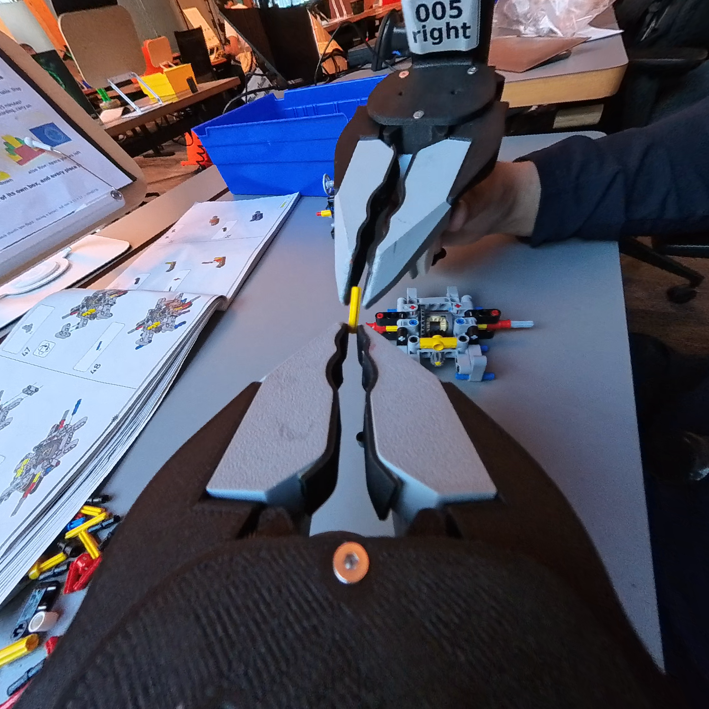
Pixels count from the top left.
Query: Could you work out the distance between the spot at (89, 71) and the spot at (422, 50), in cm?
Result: 201.3
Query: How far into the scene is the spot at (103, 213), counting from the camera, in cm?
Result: 38.3
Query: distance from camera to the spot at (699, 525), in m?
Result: 0.159
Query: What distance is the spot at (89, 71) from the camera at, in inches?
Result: 52.7
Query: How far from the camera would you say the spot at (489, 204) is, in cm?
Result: 23.4
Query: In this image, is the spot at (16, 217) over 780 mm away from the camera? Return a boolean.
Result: false
